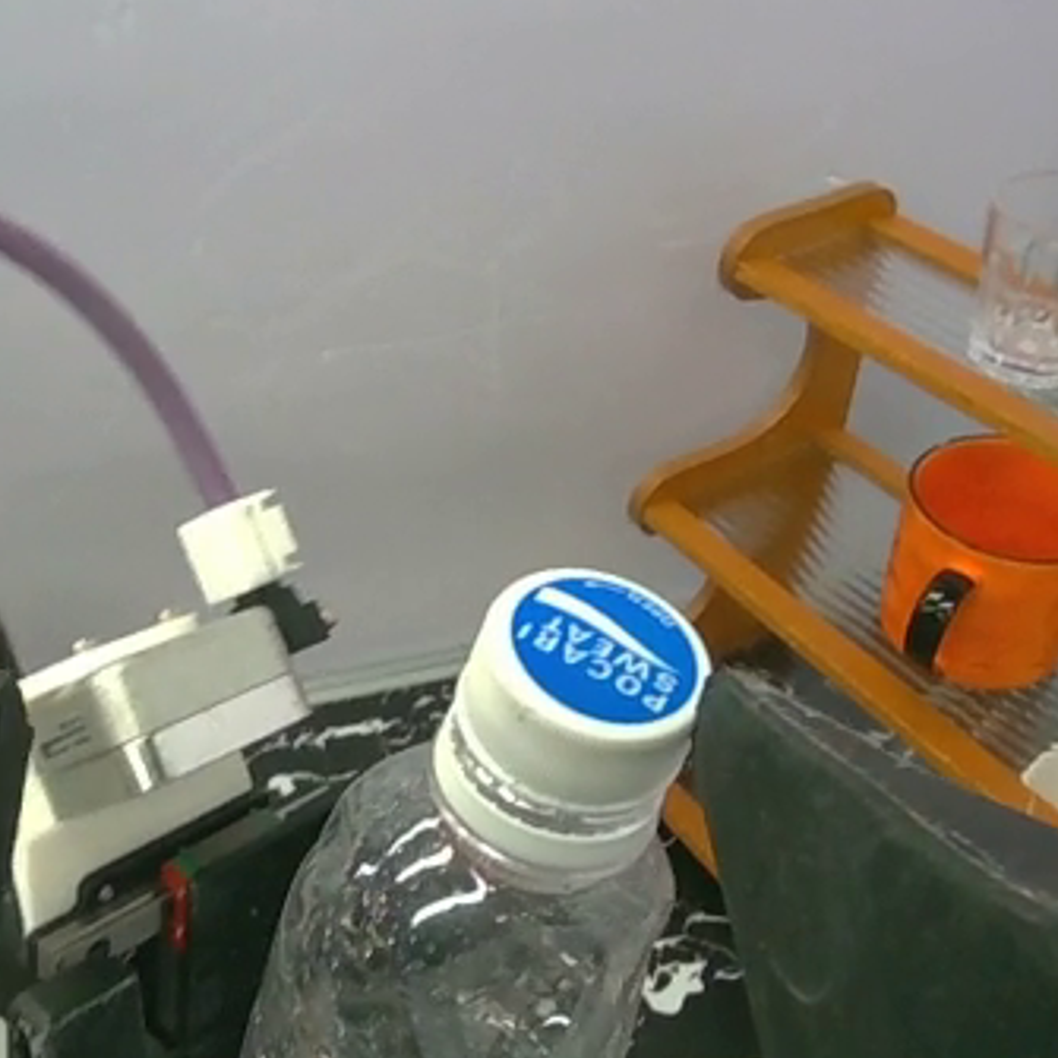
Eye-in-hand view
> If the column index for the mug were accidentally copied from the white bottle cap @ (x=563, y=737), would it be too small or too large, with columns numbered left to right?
Too small
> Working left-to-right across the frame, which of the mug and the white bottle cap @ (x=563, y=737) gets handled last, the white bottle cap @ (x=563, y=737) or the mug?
The mug
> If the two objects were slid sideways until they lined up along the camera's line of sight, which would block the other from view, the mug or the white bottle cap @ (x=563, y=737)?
The white bottle cap
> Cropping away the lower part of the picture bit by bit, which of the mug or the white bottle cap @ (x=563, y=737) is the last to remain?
The mug
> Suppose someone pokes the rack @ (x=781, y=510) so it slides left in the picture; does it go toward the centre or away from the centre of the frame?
Toward the centre
